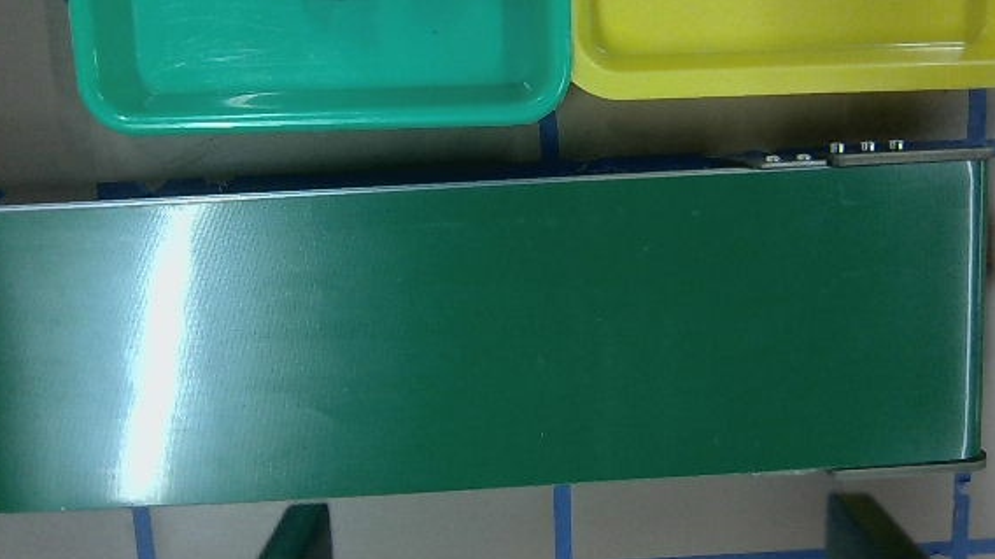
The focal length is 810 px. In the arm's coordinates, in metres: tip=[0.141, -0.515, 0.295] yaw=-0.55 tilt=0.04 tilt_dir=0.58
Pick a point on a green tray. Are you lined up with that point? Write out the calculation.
Green tray: at (200, 37)
Spot straight below the gripper: (532, 305)
Gap right in the picture ≈ -0.171 m
Gap up in the picture ≈ 0.138 m
Picture right, in the arm's axes = (cos(yaw), sin(yaw)) = (cos(-0.55), sin(-0.55)) = (0.853, -0.523)
Picture up, in the arm's axes = (-sin(yaw), cos(yaw)) = (0.523, 0.853)
Move = gap right × picture right + gap up × picture up = -0.171 × (0.853, -0.523) + 0.138 × (0.523, 0.853) = (-0.074, 0.207) m
New position = tip + move = (0.141, -0.515) + (-0.074, 0.207) = (0.067, -0.308) m
Distance to move = √((-0.074)² + 0.207²) = 0.220 m
Lined up (within 0.02 m)? 0.220 ≥ 0.02, so no
